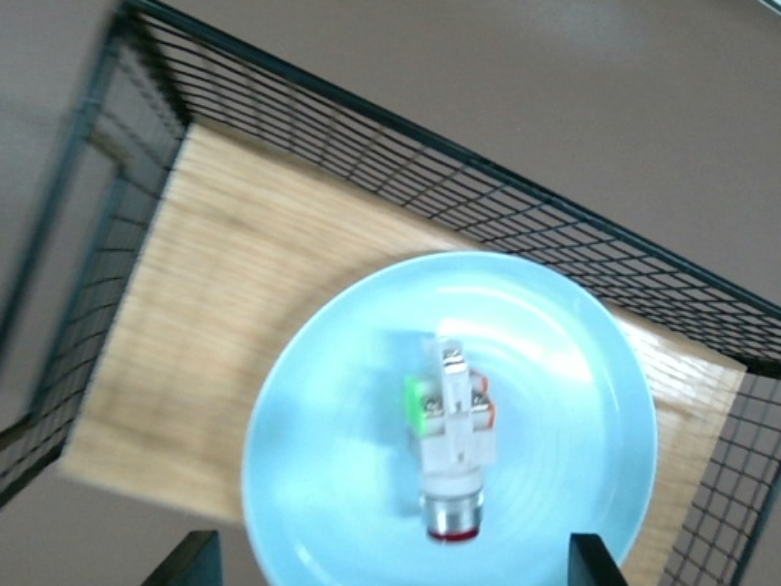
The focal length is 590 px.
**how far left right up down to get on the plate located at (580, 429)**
Move 80mm right and 11mm up.

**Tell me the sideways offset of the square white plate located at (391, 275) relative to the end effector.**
I can't spot any square white plate.

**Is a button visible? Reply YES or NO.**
YES

